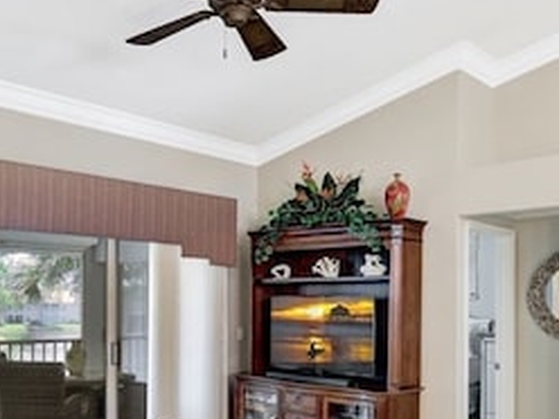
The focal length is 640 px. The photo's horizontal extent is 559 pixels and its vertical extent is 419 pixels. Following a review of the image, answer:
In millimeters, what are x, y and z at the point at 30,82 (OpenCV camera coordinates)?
(-1660, -832, 4220)

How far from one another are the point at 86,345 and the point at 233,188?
6.58 feet

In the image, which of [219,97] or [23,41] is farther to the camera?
[219,97]

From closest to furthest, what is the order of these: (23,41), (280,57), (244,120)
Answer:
1. (23,41)
2. (280,57)
3. (244,120)

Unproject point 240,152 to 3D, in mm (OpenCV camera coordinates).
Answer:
(-389, -488, 5942)

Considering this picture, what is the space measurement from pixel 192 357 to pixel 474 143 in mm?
2747

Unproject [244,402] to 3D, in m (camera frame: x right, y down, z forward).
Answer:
(-0.31, 1.69, 5.44)

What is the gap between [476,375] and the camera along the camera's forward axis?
6.84 m

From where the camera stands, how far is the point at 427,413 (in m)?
4.92

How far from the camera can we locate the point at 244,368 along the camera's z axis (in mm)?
5819

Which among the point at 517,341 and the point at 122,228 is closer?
the point at 122,228

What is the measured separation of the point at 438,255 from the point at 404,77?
4.49ft

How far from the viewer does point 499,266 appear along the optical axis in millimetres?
5815

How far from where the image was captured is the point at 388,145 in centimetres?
543

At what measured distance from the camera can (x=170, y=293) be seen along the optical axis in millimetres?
5143

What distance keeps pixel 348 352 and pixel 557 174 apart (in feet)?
6.24

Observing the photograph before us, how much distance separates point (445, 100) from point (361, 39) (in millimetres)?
890

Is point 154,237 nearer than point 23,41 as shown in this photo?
No

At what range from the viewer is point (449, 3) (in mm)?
4434

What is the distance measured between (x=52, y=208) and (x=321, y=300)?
2291mm

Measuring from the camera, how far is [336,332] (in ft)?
17.1

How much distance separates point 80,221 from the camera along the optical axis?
4.51m

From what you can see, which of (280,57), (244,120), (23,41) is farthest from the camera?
(244,120)
